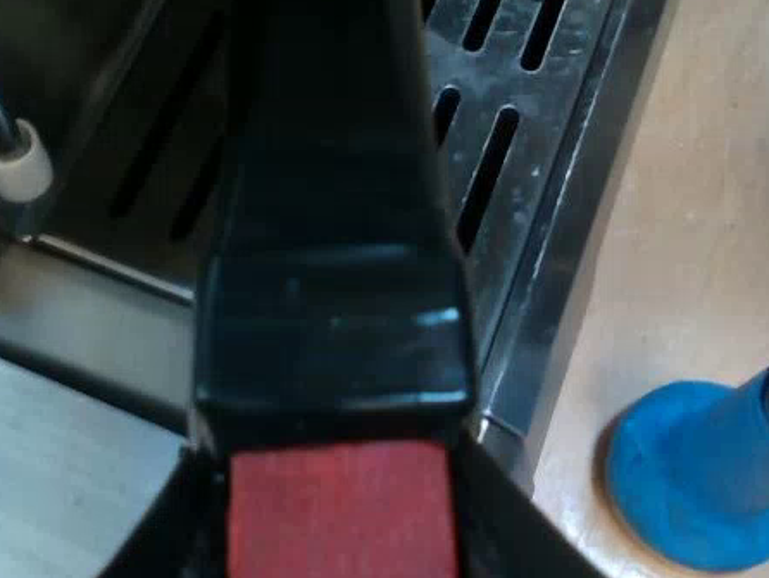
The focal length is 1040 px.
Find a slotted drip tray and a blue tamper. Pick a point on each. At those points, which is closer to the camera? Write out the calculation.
Slotted drip tray: pixel (538, 6), depth: about 27.9 cm
Blue tamper: pixel (719, 471), depth: about 24.5 cm
Depths: 24.5 < 27.9
Closer to the camera: blue tamper
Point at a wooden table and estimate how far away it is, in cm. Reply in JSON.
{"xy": [745, 161], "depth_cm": 32.7}
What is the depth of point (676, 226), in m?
0.317
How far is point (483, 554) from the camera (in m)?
0.090
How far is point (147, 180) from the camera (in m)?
0.254
